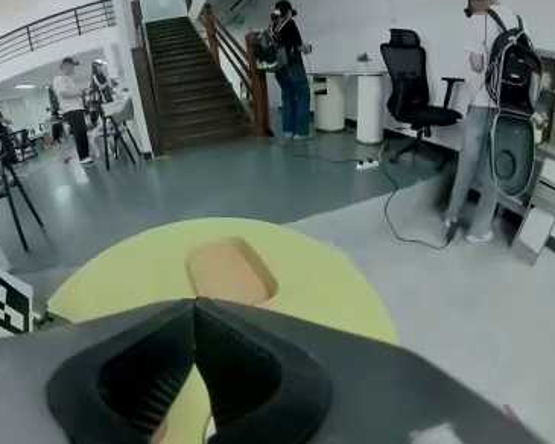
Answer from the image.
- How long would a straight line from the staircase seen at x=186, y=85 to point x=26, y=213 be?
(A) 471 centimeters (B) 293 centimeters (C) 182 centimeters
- (B) 293 centimeters
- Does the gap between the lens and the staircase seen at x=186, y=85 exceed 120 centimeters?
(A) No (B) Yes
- (B) Yes
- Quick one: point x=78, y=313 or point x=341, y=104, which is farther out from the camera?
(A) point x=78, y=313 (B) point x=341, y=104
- (B) point x=341, y=104
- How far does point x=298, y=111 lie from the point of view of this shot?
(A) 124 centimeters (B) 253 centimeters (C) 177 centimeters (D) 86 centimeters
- (B) 253 centimeters
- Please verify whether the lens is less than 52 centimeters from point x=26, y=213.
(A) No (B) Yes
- (A) No
